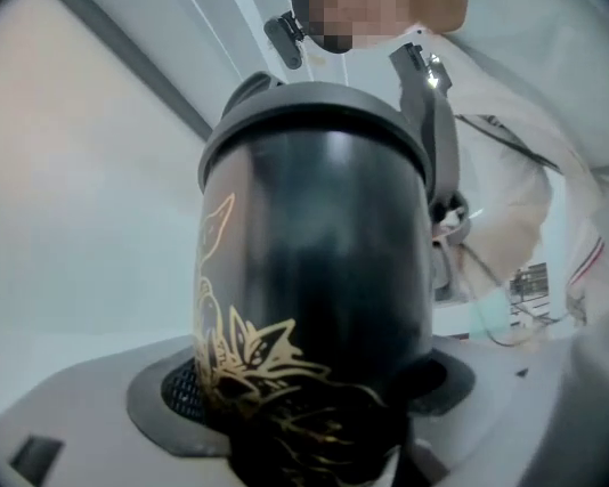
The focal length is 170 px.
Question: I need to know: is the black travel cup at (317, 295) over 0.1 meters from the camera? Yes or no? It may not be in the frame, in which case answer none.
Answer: no

